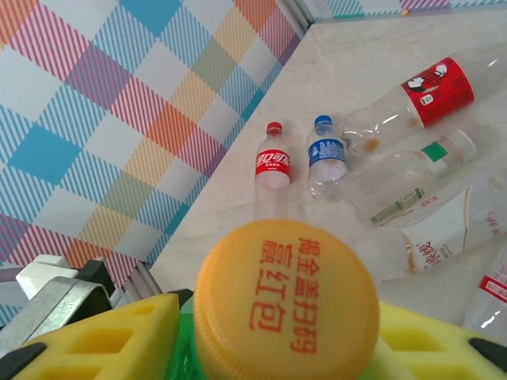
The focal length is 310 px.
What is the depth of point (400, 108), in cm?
43.1
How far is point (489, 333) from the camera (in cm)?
29.1
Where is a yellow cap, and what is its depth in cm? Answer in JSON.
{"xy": [286, 302], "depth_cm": 5.5}
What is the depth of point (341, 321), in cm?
5.4
